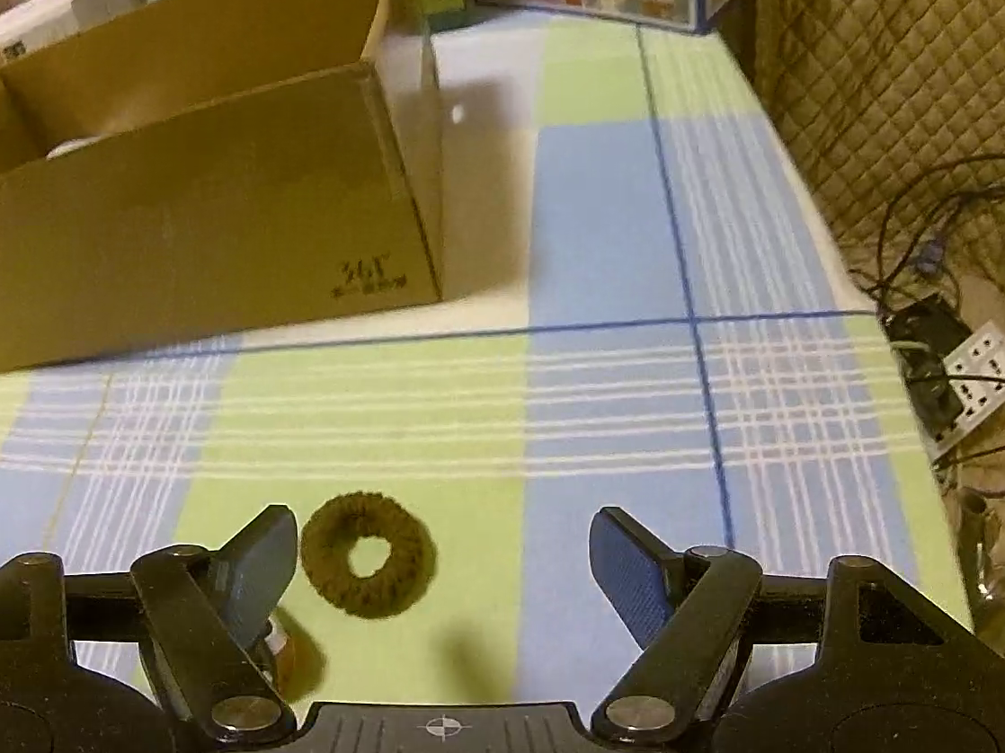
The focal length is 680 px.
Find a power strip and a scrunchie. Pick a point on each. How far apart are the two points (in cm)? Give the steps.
Power strip: at (975, 393), depth: about 47.8 cm
Scrunchie: at (369, 566), depth: about 24.1 cm
Difference across the image: about 52.2 cm
Depth difference = 47.8 - 24.1 = 23.7 cm
Distance = sqrt(difference across the image^2 + depth difference^2) = sqrt(52.2^2 + 23.7^2) = 57.3 cm
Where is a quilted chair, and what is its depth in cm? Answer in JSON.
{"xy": [912, 7], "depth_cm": 46.8}
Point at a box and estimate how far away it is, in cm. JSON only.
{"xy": [175, 223], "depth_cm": 27.8}
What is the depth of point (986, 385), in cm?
47.6
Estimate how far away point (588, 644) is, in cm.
20.6
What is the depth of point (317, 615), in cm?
23.2
